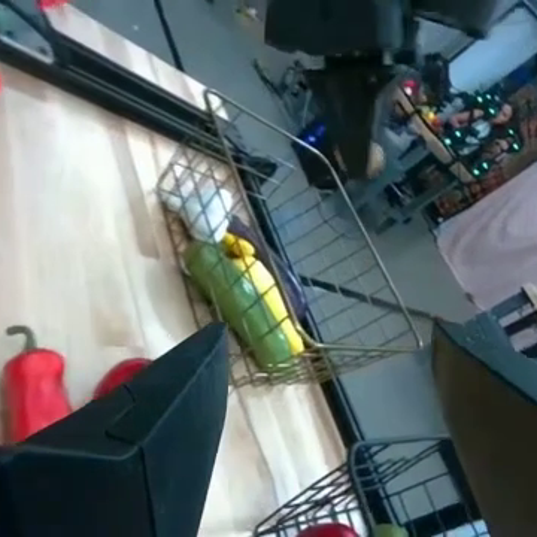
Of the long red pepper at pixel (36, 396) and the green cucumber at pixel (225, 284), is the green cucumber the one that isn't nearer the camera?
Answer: yes
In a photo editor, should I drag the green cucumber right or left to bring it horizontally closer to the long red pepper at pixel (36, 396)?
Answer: left
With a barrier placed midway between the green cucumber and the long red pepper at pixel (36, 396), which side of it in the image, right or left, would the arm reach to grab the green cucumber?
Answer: right
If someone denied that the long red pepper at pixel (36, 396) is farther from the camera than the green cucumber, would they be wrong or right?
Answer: right
